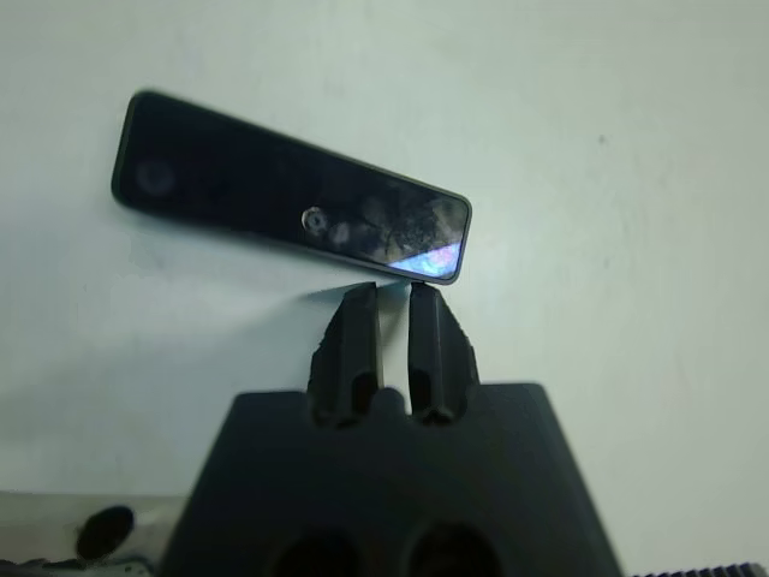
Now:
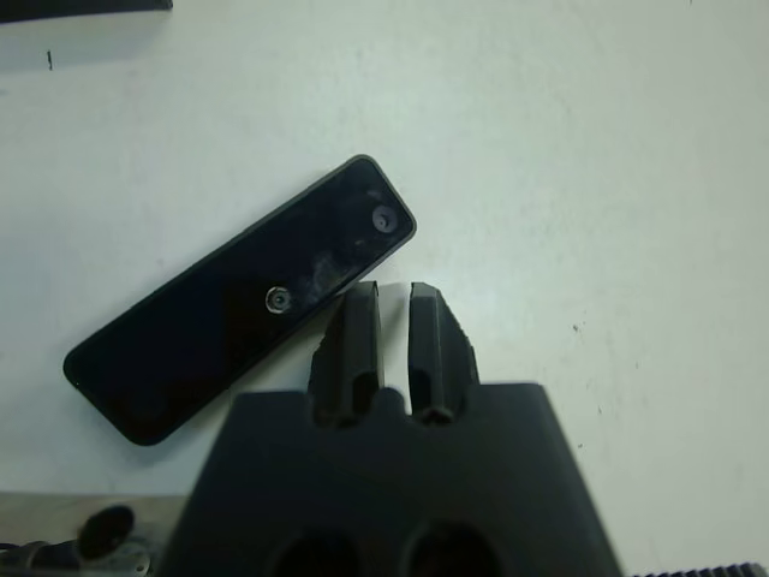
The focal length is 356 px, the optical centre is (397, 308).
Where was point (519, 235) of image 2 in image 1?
[542, 35]
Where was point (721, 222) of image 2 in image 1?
[746, 49]
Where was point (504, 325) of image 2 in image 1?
[530, 132]
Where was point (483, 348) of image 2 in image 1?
[510, 156]
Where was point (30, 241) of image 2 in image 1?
[58, 21]
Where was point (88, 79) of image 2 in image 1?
out of view
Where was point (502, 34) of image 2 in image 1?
out of view
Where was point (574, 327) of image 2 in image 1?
[603, 141]
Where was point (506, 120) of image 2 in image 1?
out of view
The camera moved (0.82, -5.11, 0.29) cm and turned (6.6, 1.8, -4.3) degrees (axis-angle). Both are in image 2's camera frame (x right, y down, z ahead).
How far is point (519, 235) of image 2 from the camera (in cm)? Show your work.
Match in image 1: (542, 35)
Lens distortion: small
Without the rotation = (542, 35) rotated by (-6.6, -1.8, 4.3) degrees = (536, 108)
Parallax in y = 108 - 235 = -127 px
Pixels from centre = 108 - 308 = -200 px
Depth = (focal length × move down - pixels from centre × move ahead) / parallax = (356 × (-5.11) - (-200) × 0.29) / (-127) = (-1819.16 - (-58)) / (-127) = -1761.16 / (-127) = 13.9 cm
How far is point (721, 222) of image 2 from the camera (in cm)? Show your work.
Match in image 1: (746, 49)
Lens distortion: too large to triangulate
Depth ≈ 18.2 cm
